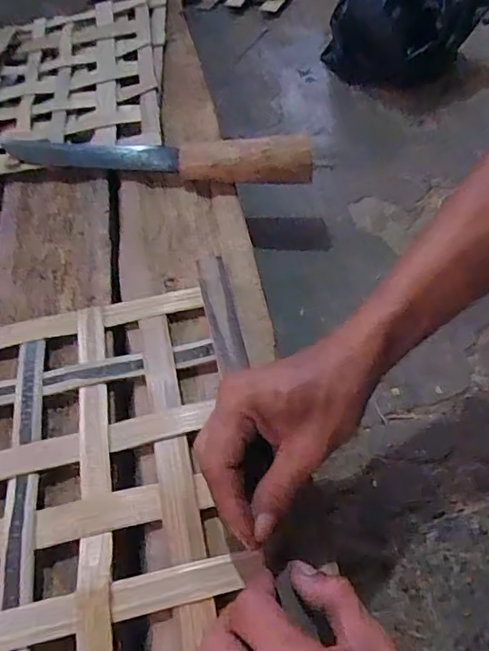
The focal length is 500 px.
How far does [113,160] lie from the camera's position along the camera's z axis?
0.518 meters

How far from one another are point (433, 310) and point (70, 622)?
10.76 inches

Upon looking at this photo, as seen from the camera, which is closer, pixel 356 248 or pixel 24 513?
pixel 24 513

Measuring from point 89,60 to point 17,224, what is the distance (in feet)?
0.945

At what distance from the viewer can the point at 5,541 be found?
0.310 metres

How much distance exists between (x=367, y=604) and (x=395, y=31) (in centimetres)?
64.9

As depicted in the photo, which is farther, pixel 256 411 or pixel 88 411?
pixel 88 411

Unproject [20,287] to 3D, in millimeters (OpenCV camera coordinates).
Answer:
(-201, -34, 447)

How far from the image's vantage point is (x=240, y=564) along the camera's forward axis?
29.3cm

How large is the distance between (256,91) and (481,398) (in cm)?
50.6

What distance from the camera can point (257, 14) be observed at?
32.80 inches

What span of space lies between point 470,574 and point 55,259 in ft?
1.382

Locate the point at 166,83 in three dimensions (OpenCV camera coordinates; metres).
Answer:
(-0.095, -0.292, 0.605)

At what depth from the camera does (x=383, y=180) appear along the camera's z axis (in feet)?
1.898

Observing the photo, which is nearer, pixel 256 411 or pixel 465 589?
pixel 256 411

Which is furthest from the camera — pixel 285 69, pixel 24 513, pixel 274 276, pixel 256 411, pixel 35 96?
pixel 285 69

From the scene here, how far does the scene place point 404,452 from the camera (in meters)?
0.392

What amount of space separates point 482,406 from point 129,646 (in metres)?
0.310

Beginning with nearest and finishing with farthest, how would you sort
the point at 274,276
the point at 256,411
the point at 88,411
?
the point at 256,411 → the point at 88,411 → the point at 274,276

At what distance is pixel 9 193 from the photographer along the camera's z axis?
52.3 centimetres

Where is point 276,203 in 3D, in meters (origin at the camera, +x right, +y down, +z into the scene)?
(0.035, -0.136, 0.560)

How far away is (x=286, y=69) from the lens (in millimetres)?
735

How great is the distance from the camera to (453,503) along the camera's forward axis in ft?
1.200
